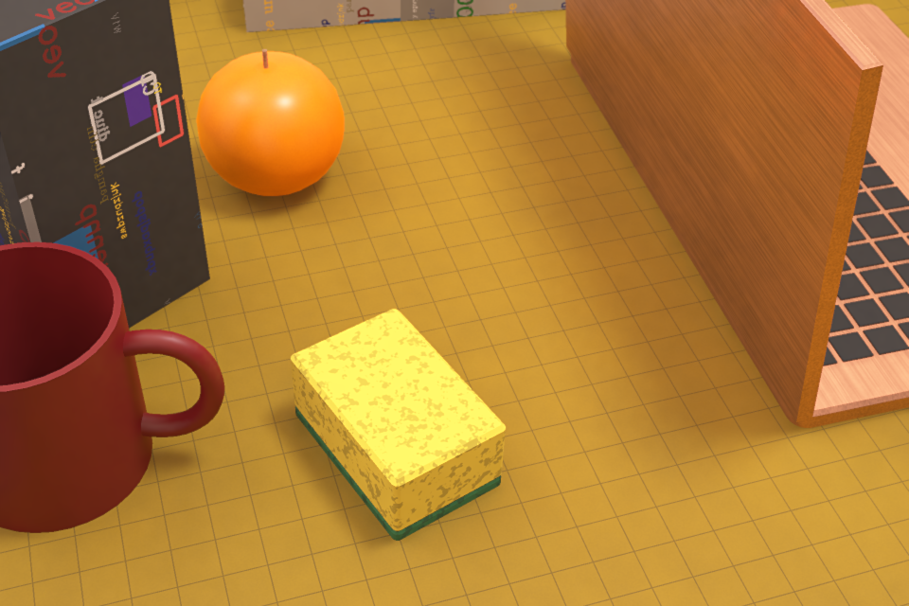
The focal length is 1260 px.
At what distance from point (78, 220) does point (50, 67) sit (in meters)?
0.077

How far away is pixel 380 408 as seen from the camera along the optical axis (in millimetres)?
525

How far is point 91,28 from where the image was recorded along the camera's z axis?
1.646ft

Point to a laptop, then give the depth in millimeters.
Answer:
(774, 176), 524 millimeters

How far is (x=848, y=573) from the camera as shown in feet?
1.710

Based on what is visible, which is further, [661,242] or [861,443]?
[661,242]

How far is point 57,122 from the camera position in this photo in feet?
1.683

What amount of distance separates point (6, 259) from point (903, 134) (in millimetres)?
492

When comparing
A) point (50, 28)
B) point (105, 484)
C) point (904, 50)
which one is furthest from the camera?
point (904, 50)

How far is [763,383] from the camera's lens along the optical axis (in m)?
0.596

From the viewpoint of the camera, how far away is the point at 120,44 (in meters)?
0.517

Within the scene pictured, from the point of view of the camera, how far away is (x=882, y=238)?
655 mm

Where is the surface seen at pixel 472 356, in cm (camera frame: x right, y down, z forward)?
(0.8, 2.6, 60.3)

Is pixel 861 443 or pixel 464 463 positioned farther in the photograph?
pixel 861 443

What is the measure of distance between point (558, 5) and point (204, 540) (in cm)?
45.5

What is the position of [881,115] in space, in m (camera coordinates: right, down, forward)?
(0.249, -0.110, 0.734)

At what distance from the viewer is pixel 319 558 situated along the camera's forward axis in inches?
20.44

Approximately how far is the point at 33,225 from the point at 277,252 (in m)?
0.148
